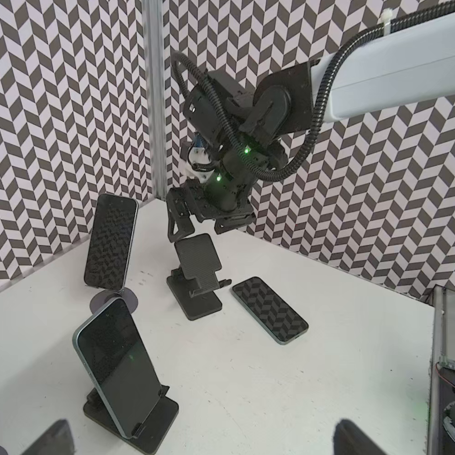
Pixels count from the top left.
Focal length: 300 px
> I'm about to grab the dark phone near (116, 208). How wide is it?
(A) 2.8in
(B) 5.6in
(C) 1.4in
A
> Do you think the black phone stand near (150, 433) or the dark phone near (116, 208) is closer to the camera?
(A) the black phone stand
(B) the dark phone
A
> How long would a straight line from the dark phone near (116, 208) to the black phone stand near (150, 433) be?
(A) 20.6in
(B) 12.4in
B
